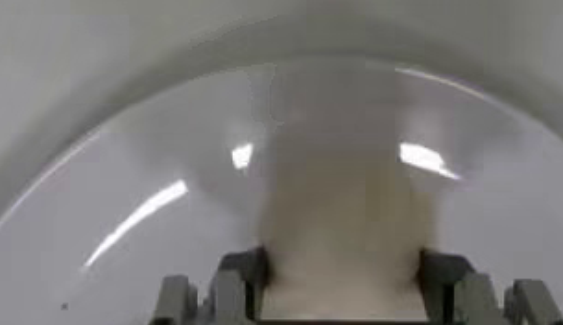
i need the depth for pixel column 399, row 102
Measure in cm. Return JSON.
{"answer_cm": 23.7}

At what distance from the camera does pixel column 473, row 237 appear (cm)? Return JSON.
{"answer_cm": 25.3}

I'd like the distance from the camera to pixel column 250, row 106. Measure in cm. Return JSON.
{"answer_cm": 23.5}

